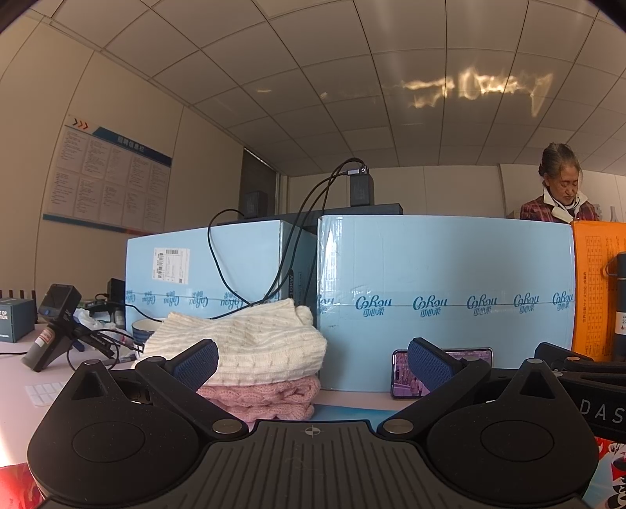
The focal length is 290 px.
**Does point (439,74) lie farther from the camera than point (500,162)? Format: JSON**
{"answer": false}

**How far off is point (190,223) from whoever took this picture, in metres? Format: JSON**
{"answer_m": 2.7}

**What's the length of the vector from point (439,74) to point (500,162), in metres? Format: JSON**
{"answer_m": 2.2}

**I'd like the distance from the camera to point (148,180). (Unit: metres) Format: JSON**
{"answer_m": 2.2}

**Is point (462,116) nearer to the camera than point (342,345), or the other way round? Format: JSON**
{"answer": "point (342,345)"}

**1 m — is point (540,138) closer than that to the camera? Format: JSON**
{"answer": false}

